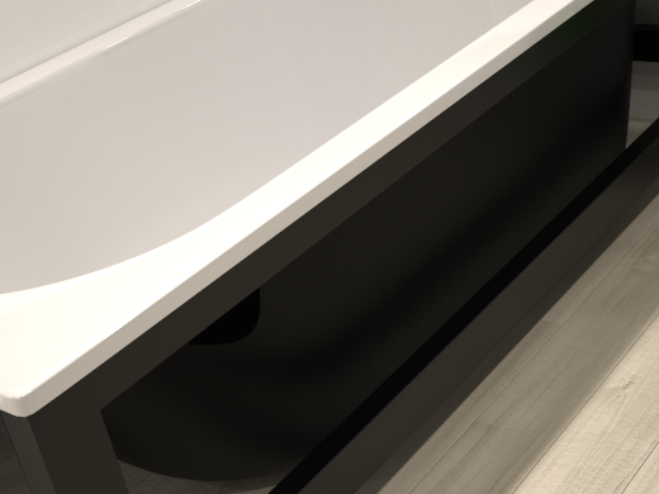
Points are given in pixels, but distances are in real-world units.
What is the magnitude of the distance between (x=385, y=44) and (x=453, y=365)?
1.31 metres

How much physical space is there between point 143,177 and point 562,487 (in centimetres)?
112

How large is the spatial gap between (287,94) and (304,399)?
3.74 feet

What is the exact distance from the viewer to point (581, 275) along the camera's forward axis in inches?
97.9

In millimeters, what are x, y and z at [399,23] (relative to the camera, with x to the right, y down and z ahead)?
(191, -607, 3024)

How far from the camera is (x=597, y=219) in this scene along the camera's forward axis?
2286 mm

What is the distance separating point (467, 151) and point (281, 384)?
1.82 feet

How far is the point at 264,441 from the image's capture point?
188cm

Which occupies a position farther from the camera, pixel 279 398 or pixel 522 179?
pixel 522 179

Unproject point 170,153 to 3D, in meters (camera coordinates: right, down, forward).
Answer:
(-0.36, -0.21, 2.53)

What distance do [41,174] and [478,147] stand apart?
35.2 inches

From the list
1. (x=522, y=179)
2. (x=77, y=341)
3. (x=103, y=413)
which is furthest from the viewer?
(x=522, y=179)

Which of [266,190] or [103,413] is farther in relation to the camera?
[103,413]

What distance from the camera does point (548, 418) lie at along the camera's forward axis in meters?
2.09

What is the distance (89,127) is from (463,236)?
0.84 metres

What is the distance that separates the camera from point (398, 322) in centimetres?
198

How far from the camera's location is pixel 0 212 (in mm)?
2217

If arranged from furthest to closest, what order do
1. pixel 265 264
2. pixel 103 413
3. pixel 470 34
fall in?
pixel 470 34 → pixel 103 413 → pixel 265 264

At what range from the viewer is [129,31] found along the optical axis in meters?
2.44

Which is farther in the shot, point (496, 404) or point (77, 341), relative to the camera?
point (496, 404)

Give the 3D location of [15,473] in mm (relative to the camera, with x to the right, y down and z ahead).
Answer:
(-627, 451, 2261)

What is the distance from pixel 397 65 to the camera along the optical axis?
3052mm

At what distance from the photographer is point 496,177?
2135 mm
